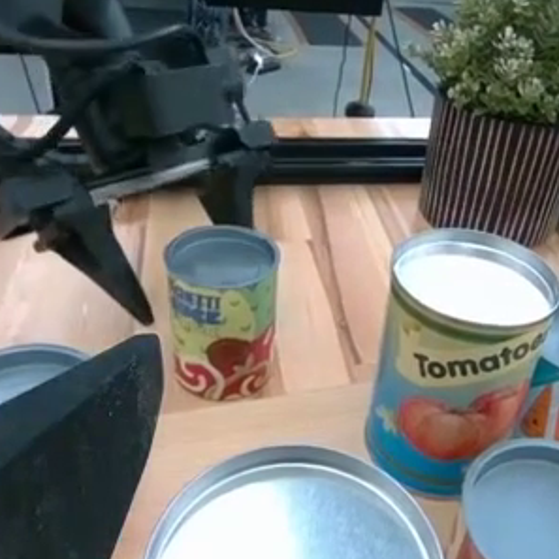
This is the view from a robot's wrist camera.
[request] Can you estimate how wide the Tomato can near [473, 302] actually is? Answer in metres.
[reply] Around 0.059m.
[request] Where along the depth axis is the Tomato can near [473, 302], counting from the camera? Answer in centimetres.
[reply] Around 23.2cm.
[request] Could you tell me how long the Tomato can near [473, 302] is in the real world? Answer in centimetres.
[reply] Around 11.4cm.
